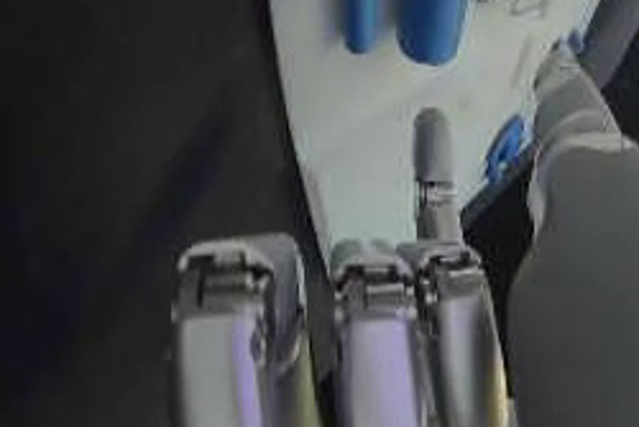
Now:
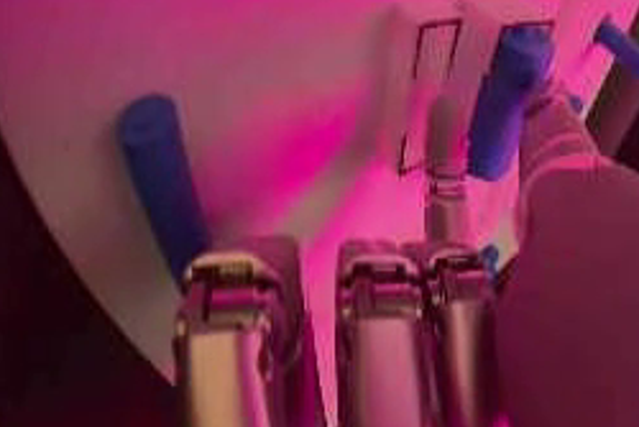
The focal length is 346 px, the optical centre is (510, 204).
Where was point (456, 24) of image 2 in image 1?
out of view
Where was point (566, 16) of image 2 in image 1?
out of view
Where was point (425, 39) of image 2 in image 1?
out of view
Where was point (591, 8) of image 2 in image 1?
out of view
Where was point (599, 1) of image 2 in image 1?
out of view
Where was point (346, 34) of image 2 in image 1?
out of view
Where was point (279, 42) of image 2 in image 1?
out of view
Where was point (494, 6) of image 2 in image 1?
out of view
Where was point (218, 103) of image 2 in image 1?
out of view
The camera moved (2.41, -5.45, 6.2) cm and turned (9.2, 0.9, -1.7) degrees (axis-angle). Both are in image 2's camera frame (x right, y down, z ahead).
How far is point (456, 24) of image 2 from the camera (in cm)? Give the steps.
Match in image 1: out of view, so can't triangulate
Depth ≈ 11.3 cm
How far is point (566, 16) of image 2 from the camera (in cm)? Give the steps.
Match in image 1: out of view, so can't triangulate
Depth ≈ 19.3 cm
